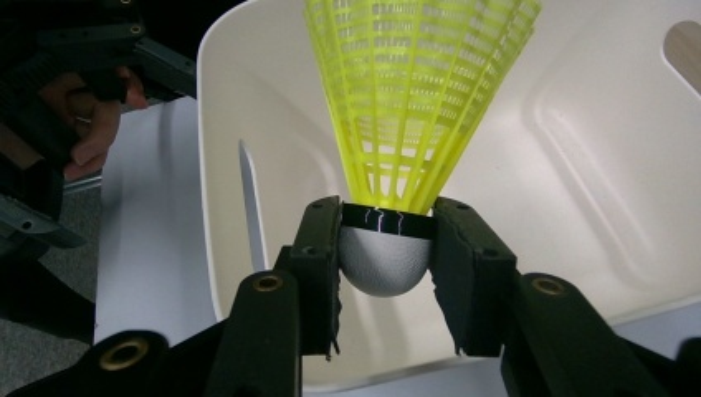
Is the point at (658, 161) nearer to the camera than the point at (472, 252), or the other way round?
(A) the point at (472, 252) (B) the point at (658, 161)
(A) the point at (472, 252)
Is the point at (159, 282) nearer to the camera than the point at (414, 98), or the other way round?
(A) the point at (414, 98) (B) the point at (159, 282)
(A) the point at (414, 98)
Is the point at (242, 91) nearer to the camera than the point at (642, 128), or the other way round?
(A) the point at (642, 128) (B) the point at (242, 91)
(B) the point at (242, 91)
